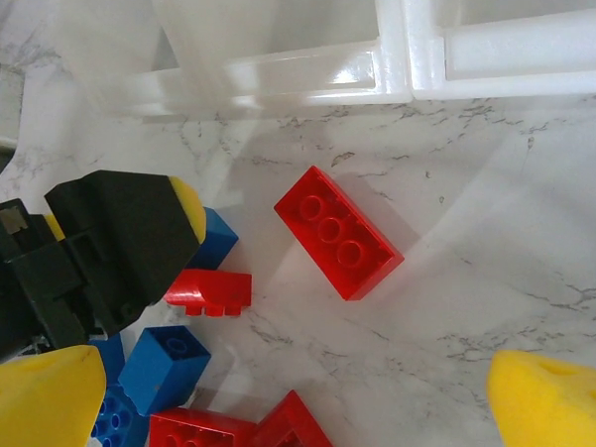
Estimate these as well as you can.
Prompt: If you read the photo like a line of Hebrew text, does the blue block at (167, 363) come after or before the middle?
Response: after

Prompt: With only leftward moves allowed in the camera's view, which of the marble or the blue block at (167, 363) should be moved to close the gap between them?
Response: the marble

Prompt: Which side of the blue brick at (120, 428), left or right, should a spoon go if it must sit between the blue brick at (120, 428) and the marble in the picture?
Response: right

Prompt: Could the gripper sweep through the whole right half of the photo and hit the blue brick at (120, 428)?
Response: no

